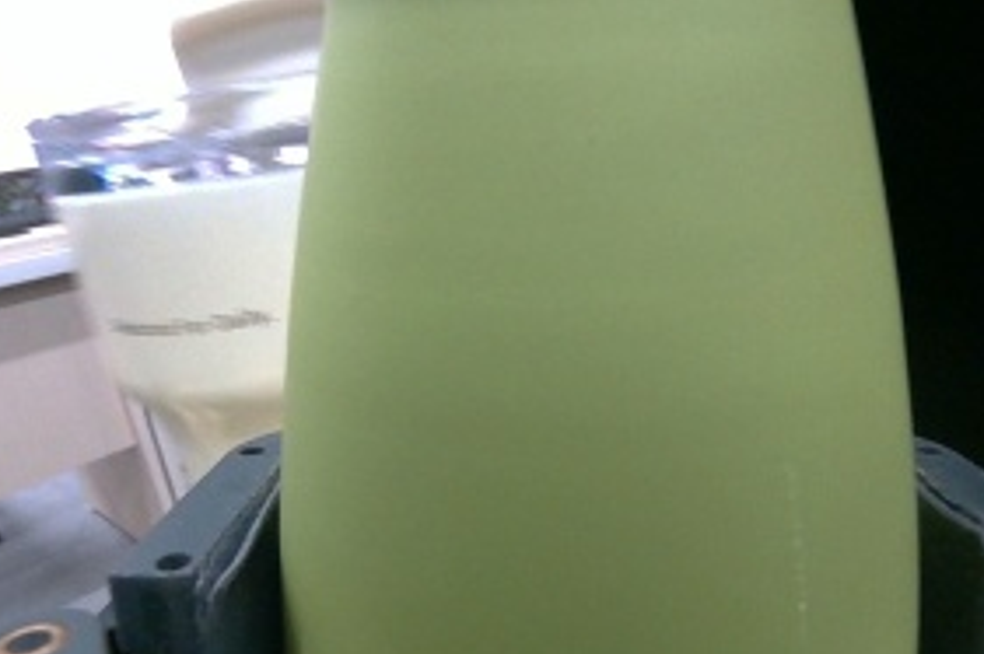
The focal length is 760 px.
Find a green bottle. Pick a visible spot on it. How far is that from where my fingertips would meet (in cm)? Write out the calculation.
Where the fingertips would meet: at (582, 466), depth ~ 11.4 cm
Green bottle: at (597, 533), depth ~ 5.7 cm
Ahead = object depth - fingertip depth = 5.7 - 11.4 = -5.7 cm
Right of the fingertips ~ -0.4 cm
Down from the fingertips ~ 0.1 cm
Distance = sqrt(ahead**2 + right**2 + down**2) = sqrt((-5.7)**2 + (-0.4)**2 + 0.1**2) = 5.7 cm
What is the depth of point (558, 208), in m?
0.05
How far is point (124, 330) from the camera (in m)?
0.17
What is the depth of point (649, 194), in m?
0.05
